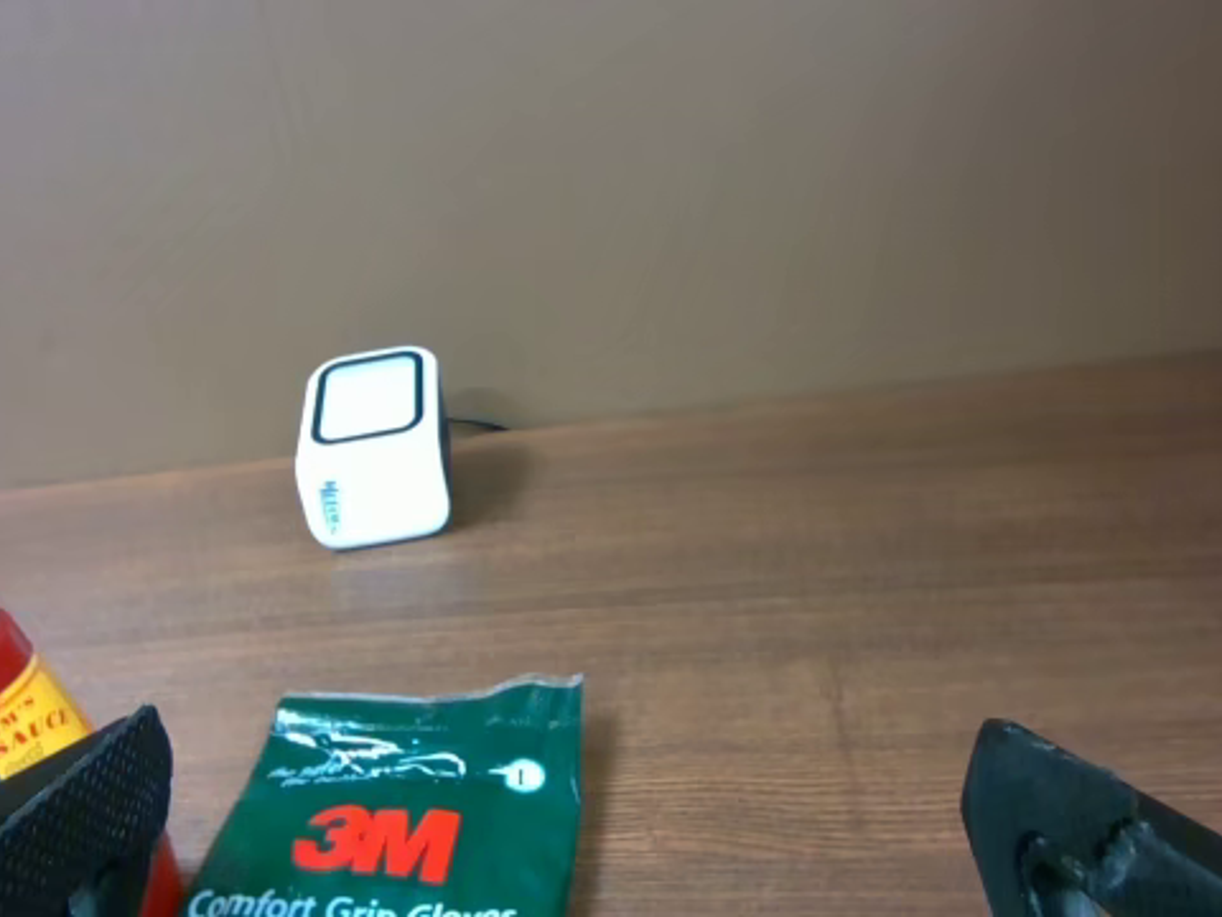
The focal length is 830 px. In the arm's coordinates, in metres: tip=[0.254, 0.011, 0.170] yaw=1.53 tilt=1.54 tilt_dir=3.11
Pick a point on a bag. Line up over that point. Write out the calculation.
Bag: at (408, 806)
Going straight down, the gripper lands: below the image
Gap right in the image ≈ -0.085 m
Gap up in the image ≈ 0.147 m
Image right, in the arm's axes = (cos(yaw), sin(yaw)) = (cos(1.53), sin(1.53)) = (0.041, 0.999)
Image up, in the arm's axes = (-sin(yaw), cos(yaw)) = (-0.999, 0.041)
Move = gap right · image right + gap up · image up = -0.085 · (0.041, 0.999) + 0.147 · (-0.999, 0.041) = (-0.150, -0.079) m
Target = tip + move = (0.254, 0.011) + (-0.150, -0.079) = (0.104, -0.068) m
Length of the move = √((-0.150)² + (-0.079)²) = 0.170 m
Lined up before the move (within 0.02 m)? 0.170 ≥ 0.02, so no
